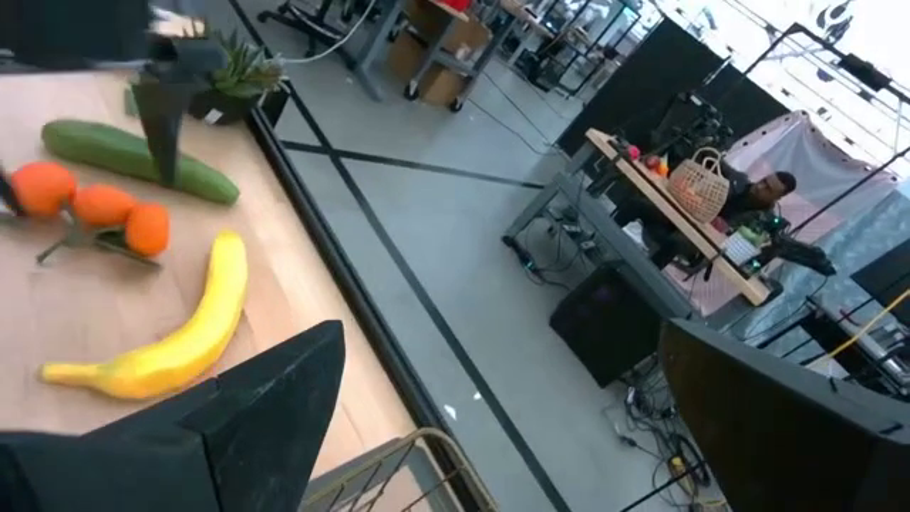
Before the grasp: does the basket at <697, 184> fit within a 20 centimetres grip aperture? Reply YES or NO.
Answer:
NO.
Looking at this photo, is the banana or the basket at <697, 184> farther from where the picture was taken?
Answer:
The basket.
